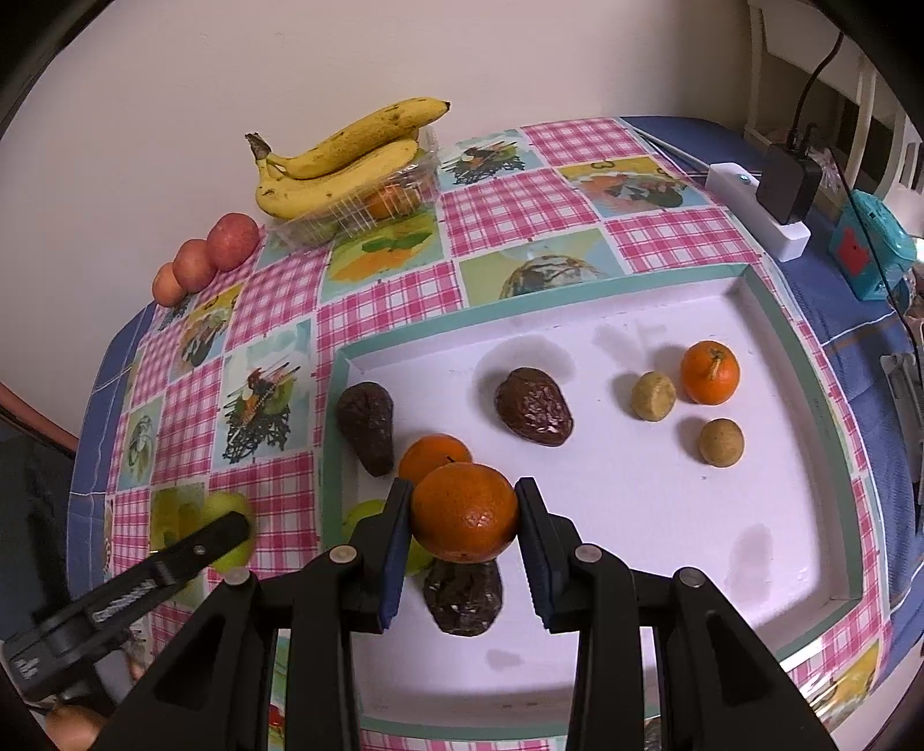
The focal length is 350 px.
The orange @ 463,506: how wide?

3.5cm

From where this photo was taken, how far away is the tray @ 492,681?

14.1cm

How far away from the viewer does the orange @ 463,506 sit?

10.6cm

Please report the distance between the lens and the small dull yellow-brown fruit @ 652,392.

16.5cm

